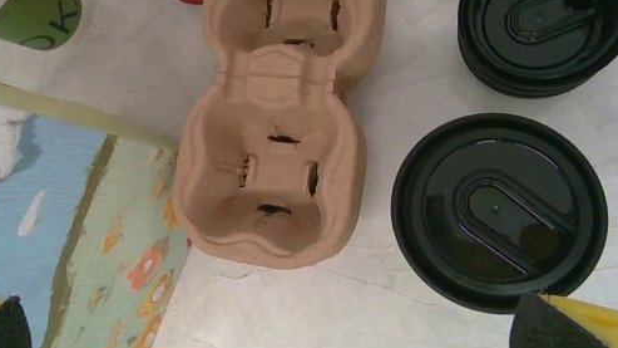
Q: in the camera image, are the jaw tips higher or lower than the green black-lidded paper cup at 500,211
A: Lower
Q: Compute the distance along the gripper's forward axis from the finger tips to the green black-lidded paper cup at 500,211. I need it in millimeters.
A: 108 mm
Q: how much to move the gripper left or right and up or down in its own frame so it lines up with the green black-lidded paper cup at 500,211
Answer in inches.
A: Right: 4.0 in, then down: 1.9 in
